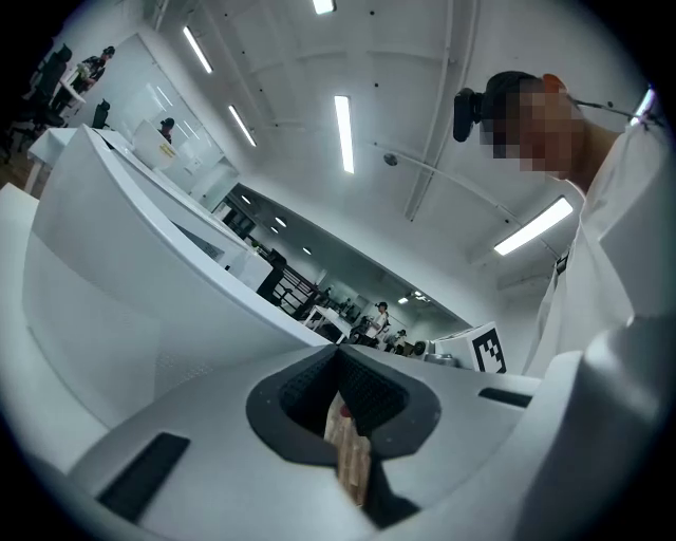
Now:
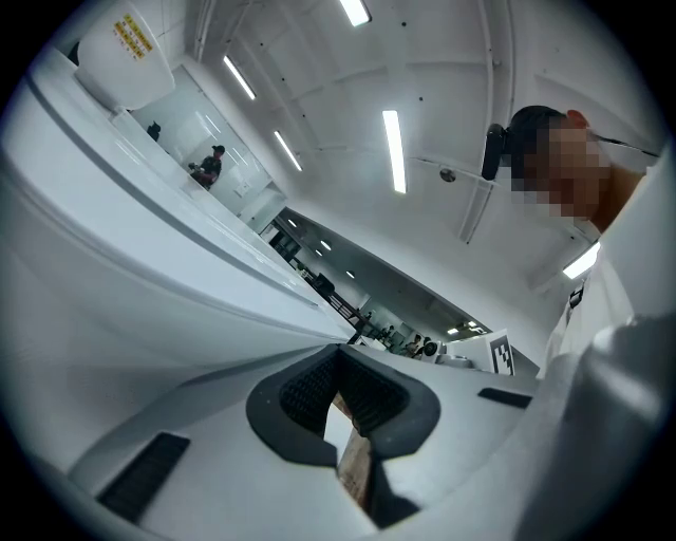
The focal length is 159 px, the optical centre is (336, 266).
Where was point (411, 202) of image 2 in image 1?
[359, 182]
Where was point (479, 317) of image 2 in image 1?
[424, 288]
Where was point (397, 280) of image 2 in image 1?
[350, 255]
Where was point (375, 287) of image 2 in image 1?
[331, 263]
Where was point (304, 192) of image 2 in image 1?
[257, 167]
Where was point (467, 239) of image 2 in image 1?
[411, 217]
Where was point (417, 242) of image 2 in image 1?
[366, 219]
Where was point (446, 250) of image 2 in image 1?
[392, 227]
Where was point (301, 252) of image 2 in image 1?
[256, 229]
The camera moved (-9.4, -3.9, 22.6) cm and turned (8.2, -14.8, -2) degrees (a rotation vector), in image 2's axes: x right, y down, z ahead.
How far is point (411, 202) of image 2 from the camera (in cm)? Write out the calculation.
Same point in image 1: (359, 182)
Lens distortion: too large to triangulate
Estimated depth ≈ 313.3 cm
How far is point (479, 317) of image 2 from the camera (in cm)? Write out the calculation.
Same point in image 1: (424, 288)
Lens distortion: too large to triangulate
Estimated depth ≈ 220.7 cm
